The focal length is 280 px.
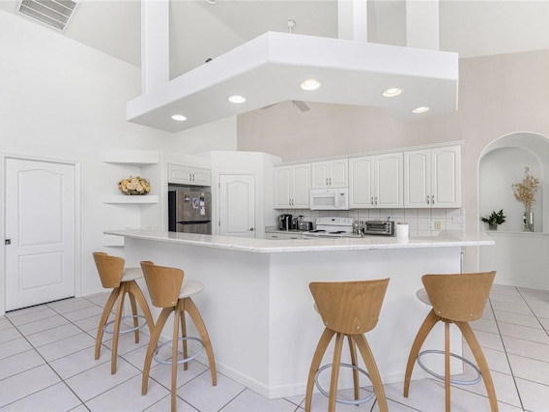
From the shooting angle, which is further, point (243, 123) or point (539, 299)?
point (243, 123)

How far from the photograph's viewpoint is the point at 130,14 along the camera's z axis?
3.48 meters

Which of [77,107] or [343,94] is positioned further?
[77,107]

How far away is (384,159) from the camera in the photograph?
416cm

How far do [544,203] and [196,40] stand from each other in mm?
5462

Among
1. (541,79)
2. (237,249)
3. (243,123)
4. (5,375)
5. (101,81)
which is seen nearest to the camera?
(237,249)

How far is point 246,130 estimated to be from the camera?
6.08m

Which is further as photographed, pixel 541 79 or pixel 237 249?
pixel 541 79

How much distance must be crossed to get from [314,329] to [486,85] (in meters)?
4.06

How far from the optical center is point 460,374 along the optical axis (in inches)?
81.8

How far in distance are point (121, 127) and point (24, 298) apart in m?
2.63

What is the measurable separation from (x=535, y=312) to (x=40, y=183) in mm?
6255

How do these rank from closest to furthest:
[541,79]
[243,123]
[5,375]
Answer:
[5,375]
[541,79]
[243,123]

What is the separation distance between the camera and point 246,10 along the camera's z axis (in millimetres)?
3259

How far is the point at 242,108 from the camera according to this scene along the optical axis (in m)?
2.15

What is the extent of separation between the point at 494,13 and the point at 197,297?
418cm

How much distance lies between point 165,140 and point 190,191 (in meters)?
1.21

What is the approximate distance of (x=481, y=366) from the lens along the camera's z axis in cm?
161

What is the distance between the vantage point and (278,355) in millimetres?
1899

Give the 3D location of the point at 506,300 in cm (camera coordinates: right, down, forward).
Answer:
(305, 124, 366)

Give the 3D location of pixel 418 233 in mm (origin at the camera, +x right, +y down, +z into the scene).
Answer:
(2158, 411, 4194)

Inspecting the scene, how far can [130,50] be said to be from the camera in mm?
4241

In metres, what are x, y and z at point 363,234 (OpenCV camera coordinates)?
(1.37, 0.44, 4.32)
